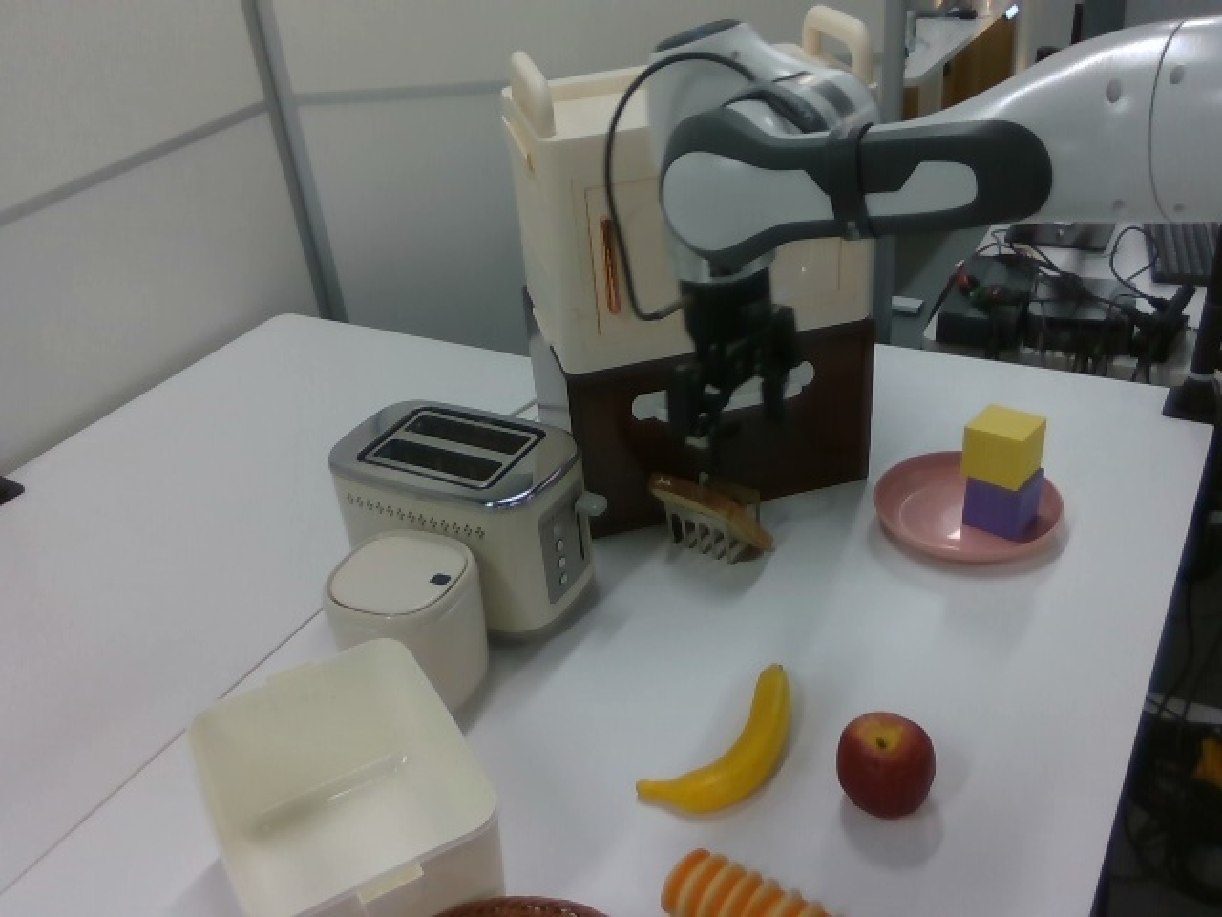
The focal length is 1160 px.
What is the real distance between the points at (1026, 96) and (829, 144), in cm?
11.2
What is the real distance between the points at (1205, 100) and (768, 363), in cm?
44.2
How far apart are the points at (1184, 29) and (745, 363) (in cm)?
43.2
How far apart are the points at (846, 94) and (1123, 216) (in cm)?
21.8
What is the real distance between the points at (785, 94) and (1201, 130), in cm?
27.0
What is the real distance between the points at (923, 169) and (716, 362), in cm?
30.9
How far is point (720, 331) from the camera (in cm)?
92.9
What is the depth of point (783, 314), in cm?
99.6
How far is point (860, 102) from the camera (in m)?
0.80
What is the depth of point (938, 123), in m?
0.67
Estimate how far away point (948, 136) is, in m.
0.65
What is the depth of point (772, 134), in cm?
72.9
